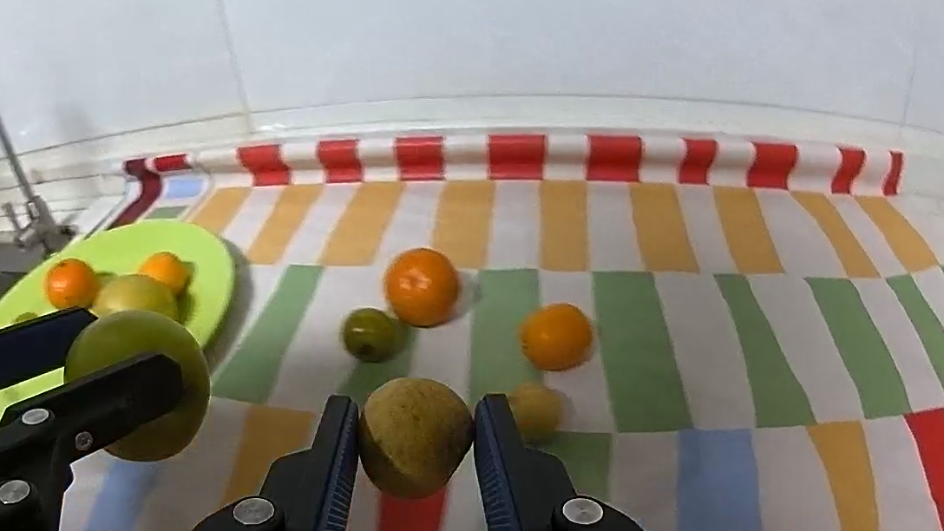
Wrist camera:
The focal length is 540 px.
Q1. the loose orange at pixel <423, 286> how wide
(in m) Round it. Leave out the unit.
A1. 0.04

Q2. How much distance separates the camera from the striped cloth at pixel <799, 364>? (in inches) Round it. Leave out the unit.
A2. 9

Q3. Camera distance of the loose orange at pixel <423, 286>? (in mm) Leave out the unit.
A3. 276

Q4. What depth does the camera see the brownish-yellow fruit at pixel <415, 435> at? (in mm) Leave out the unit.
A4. 109

